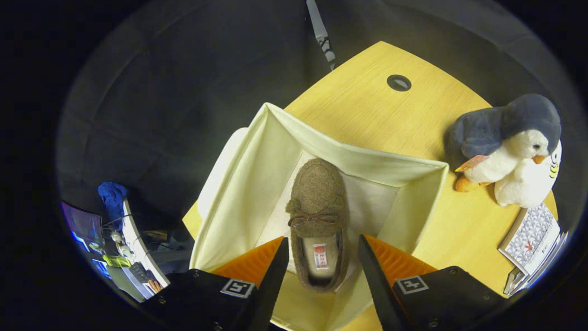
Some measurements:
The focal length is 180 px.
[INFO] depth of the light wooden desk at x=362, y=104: 0.337 metres
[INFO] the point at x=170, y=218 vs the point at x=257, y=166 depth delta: 0.797 metres
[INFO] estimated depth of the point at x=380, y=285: 0.070 metres
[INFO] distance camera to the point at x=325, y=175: 0.253 metres
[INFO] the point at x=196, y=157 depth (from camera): 0.804 metres
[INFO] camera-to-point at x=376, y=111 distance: 0.323 metres
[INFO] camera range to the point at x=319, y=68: 0.787 metres
